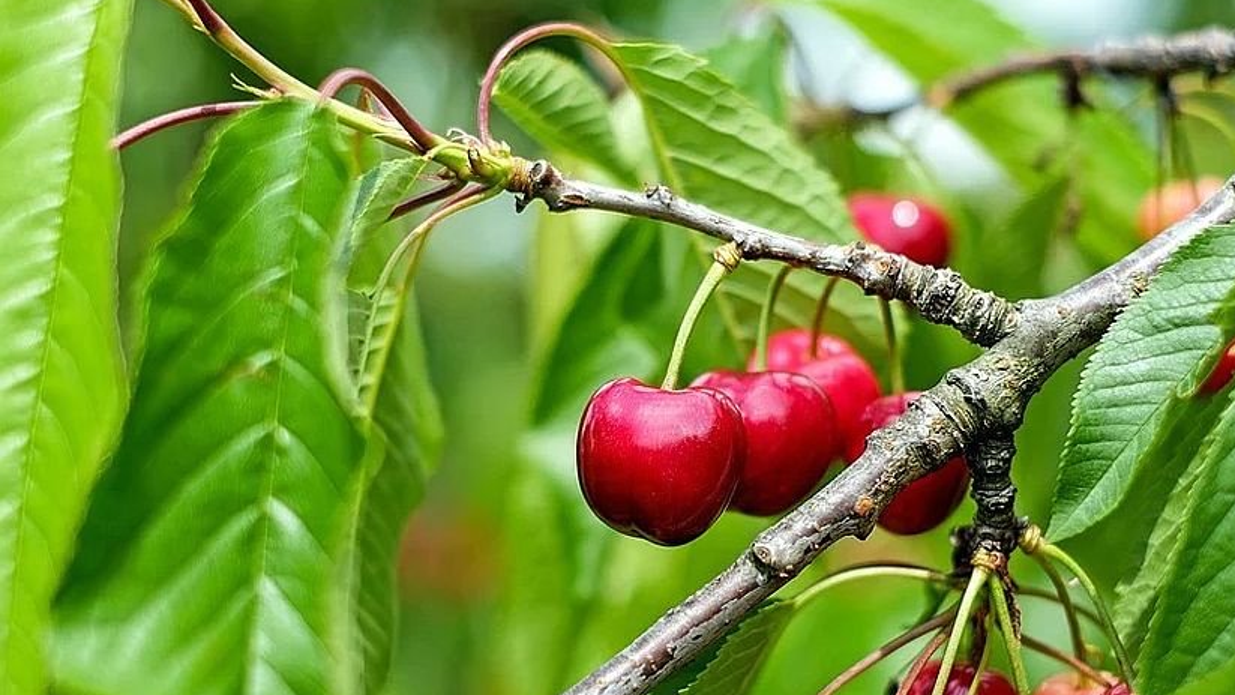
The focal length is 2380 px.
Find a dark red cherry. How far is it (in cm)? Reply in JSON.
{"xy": [659, 458], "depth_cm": 33.5}
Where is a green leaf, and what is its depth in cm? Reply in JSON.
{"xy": [240, 491], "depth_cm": 32.0}
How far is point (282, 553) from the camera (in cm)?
31.7
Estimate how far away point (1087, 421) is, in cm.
30.9
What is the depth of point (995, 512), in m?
0.334
